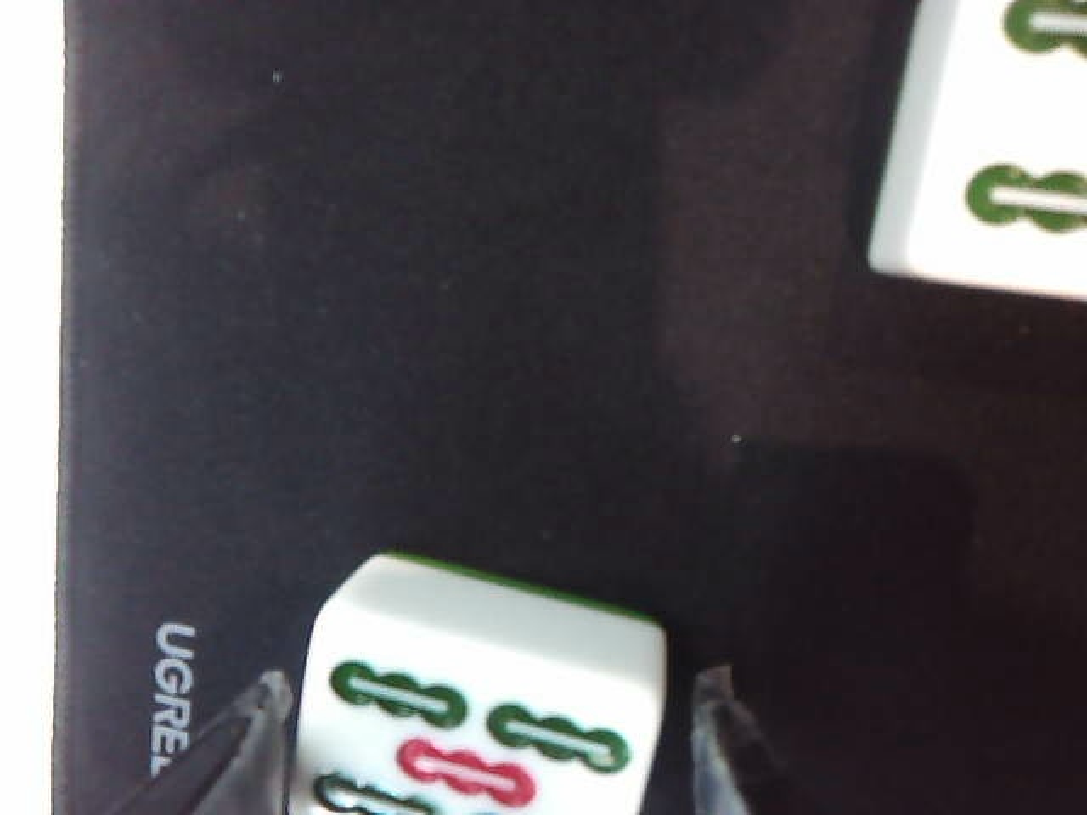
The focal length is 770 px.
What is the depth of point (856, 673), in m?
0.108
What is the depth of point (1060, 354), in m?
0.095
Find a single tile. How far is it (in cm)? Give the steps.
Position in the image: (484, 703)
Edge pixels: (303, 685), (664, 685)
Apparent size = 664 - 303 = 361 px
True size ≈ 4.4 cm
Distance from the camera = focal length * true size / apparent size = 770 * 4.4 / 361 = 9.4 cm
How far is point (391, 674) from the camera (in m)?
0.093
